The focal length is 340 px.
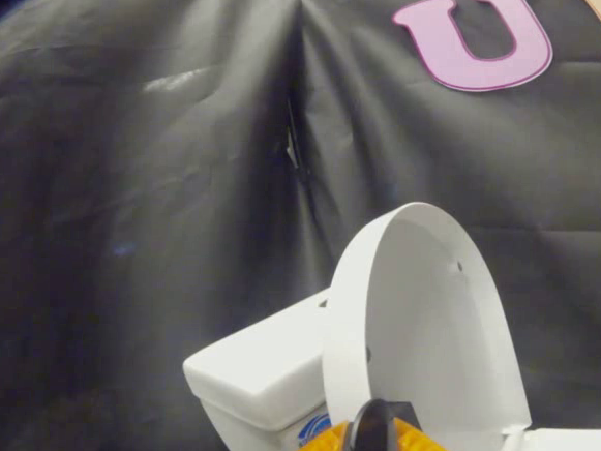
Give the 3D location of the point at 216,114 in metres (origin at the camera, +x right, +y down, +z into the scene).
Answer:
(-0.168, -0.250, 0.614)

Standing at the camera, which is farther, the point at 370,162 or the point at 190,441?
the point at 370,162

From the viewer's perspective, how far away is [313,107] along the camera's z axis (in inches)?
28.76

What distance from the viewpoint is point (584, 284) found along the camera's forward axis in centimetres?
46.1

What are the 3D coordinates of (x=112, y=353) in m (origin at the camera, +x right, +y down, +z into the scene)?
(-0.312, 0.203, 0.444)

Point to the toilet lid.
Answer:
(426, 324)

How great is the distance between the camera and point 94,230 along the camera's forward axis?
1.614 feet

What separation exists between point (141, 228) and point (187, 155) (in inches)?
6.45

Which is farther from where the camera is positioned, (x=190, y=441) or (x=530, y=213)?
(x=530, y=213)

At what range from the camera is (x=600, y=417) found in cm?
39.7

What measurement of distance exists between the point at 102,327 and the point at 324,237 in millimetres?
458

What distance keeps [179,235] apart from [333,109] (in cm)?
44.9

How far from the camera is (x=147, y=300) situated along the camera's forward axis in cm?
49.3

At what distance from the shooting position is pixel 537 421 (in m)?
0.513

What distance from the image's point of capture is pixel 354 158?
71.1 cm

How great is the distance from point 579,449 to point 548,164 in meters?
0.573

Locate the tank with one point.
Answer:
(261, 376)

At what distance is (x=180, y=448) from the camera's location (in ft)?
1.396
